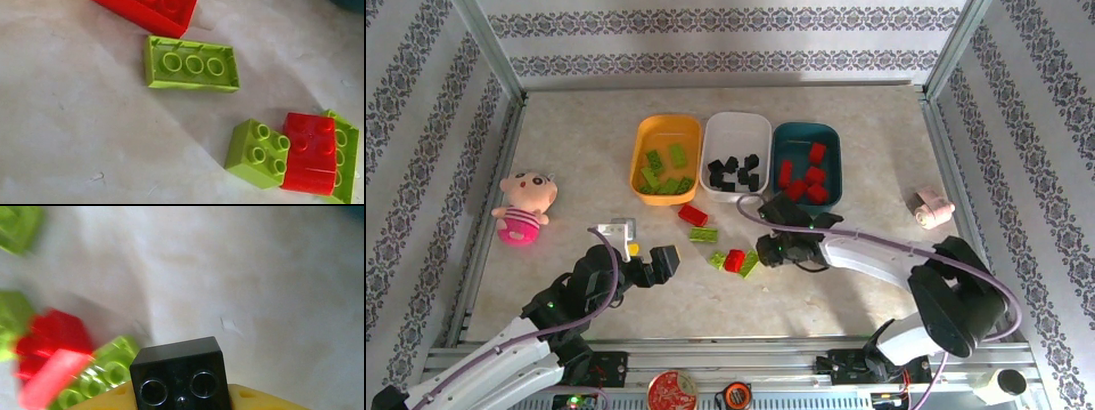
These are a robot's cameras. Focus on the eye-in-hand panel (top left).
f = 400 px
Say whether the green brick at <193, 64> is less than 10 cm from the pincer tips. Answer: No
